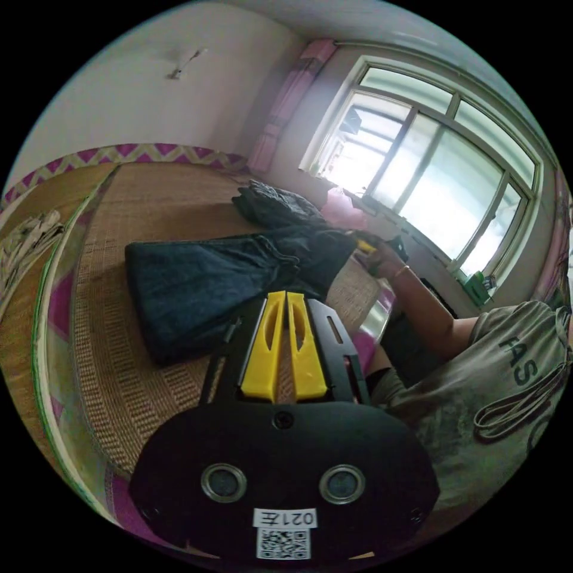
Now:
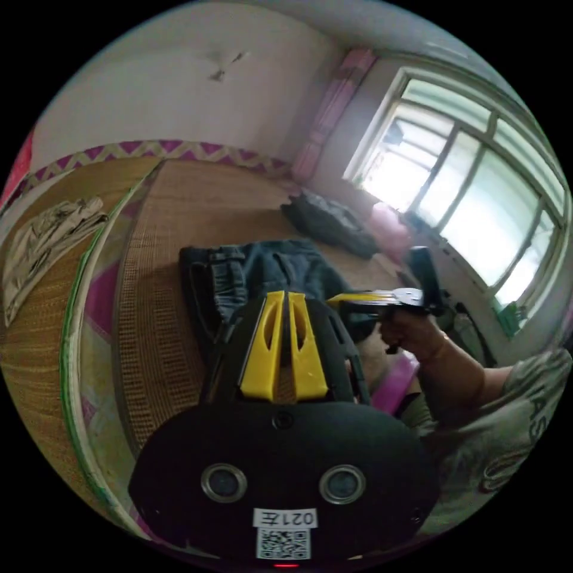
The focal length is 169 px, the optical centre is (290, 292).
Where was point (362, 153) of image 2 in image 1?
[317, 142]
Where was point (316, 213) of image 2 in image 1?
[264, 202]
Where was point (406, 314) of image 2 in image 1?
moved
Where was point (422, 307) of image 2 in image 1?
moved
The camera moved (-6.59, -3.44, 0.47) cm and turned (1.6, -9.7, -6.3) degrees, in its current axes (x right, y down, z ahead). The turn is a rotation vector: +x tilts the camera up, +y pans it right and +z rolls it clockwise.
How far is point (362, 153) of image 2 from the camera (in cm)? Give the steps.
In image 1: (317, 142)
Lens distortion: too large to triangulate
Depth ≈ 134.5 cm
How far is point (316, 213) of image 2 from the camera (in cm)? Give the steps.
In image 1: (264, 202)
Lens distortion: too large to triangulate
Depth ≈ 64.8 cm
